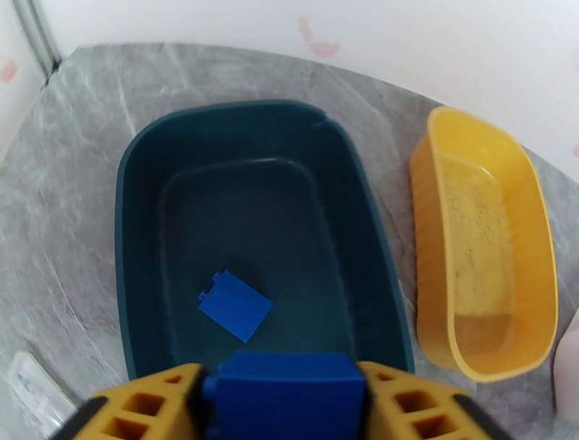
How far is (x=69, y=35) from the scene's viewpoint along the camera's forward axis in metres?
0.285

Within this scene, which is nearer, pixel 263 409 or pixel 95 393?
pixel 263 409

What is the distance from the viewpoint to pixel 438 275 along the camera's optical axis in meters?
0.196

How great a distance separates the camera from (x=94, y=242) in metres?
0.223

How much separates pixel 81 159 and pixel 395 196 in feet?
1.020

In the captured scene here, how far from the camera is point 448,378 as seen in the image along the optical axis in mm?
217

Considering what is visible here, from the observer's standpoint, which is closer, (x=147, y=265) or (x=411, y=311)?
(x=147, y=265)

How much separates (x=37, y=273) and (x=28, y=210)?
0.227 ft

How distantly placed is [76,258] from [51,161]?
0.121 meters

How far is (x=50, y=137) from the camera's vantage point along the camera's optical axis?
0.252m

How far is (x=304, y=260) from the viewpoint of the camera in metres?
0.236

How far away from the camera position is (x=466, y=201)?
279 mm

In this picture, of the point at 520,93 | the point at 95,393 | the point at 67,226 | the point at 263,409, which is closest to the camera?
the point at 263,409

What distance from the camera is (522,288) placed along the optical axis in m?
0.238

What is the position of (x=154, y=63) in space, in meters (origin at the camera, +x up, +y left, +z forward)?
(0.196, 0.152, 0.301)

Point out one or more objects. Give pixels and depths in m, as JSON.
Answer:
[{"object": "dark teal tub", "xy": [239, 202], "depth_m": 0.246}, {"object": "blue brick", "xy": [284, 387], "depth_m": 0.064}, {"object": "yellow tub", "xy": [485, 217], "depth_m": 0.277}]

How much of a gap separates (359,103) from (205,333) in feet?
0.909

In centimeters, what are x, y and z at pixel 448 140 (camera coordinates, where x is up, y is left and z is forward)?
(9.1, -17.6, 27.3)
